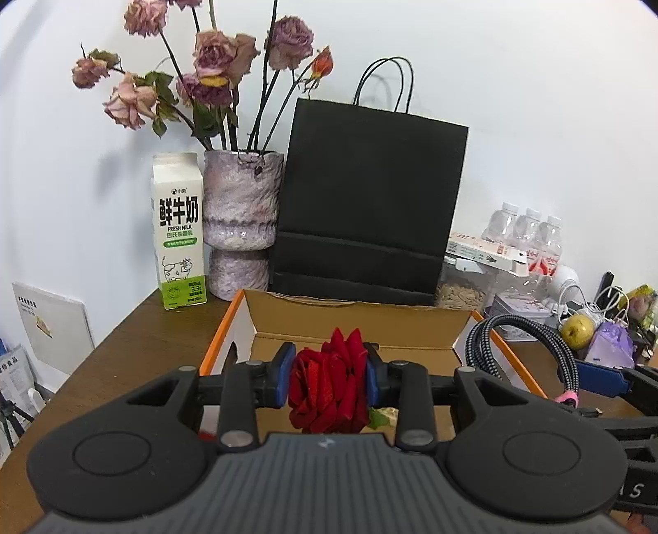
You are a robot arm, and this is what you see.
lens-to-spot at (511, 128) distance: 46cm
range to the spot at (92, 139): 48cm
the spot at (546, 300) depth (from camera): 54cm
